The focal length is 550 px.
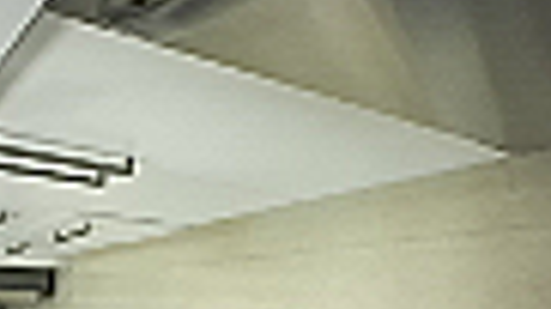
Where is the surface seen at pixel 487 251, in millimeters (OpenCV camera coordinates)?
(371, 171, 967)

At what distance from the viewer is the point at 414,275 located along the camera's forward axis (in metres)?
1.071

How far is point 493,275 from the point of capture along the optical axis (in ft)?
3.119

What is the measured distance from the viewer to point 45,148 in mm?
838

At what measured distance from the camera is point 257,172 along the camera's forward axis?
0.985 m

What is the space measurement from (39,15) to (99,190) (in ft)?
2.381

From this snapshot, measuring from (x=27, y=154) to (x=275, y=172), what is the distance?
41.3cm

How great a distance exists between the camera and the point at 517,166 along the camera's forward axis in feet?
3.141

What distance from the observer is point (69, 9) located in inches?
16.09

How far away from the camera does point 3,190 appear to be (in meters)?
1.140

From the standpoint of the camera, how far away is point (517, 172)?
955 millimetres

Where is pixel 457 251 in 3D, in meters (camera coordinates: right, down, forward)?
(0.334, 0.179, 1.012)

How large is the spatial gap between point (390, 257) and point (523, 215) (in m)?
0.287

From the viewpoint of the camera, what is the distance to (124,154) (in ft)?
2.918

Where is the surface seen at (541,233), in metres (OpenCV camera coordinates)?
(0.435, 0.130, 0.904)
